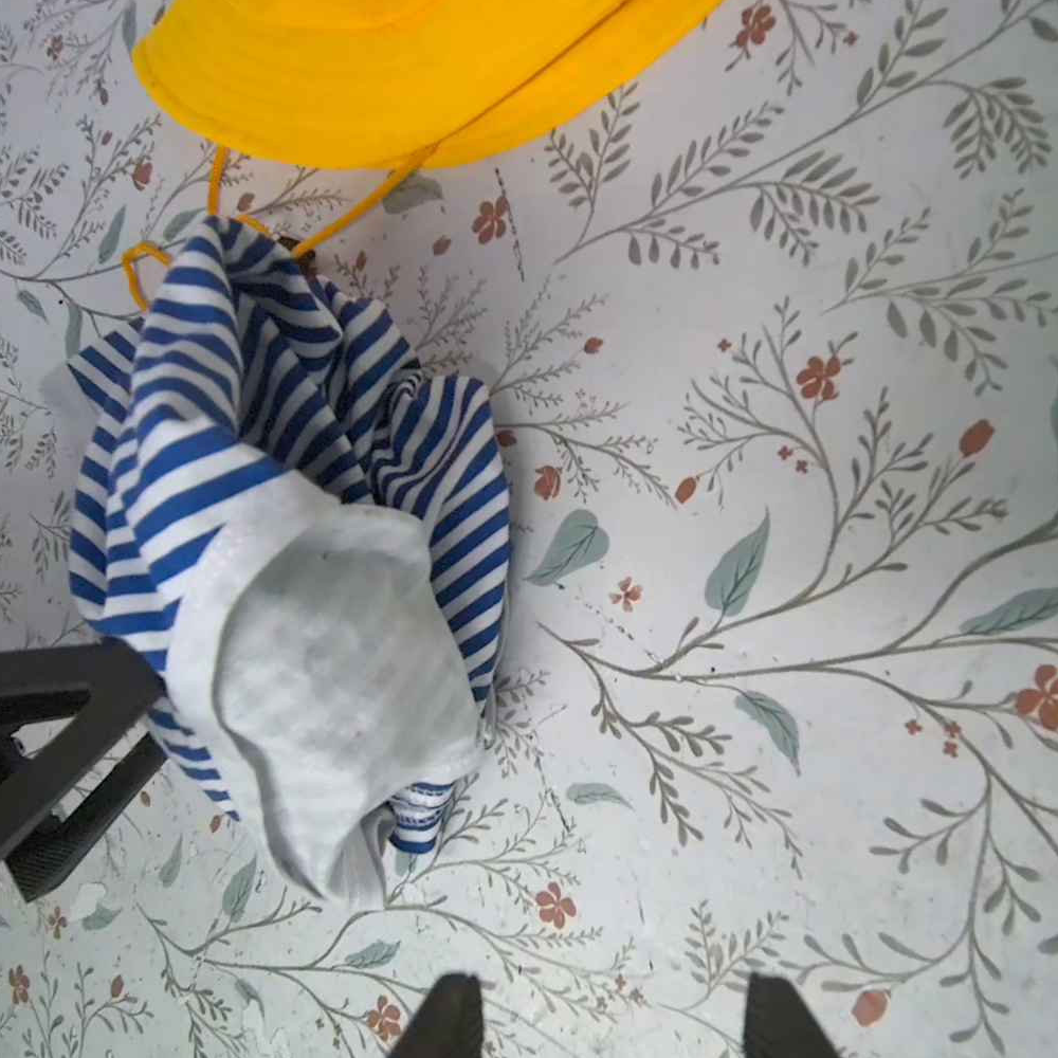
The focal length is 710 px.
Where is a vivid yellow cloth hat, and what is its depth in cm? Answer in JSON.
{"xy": [313, 80], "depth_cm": 29.4}
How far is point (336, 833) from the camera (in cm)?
21.1
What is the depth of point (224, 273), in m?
0.201
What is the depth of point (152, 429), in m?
0.173
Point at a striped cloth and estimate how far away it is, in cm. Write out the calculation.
Location: (263, 376)
Edges: (94, 433), (504, 482)
Size in the image = sqrt((504 - 94)^2 + (482 - 433)^2) = 413 px
Actual size ≈ 13.6 cm
Distance from the camera = focal length * actual size / size in the image = 710 * 13.6 / 413 = 23.4 cm
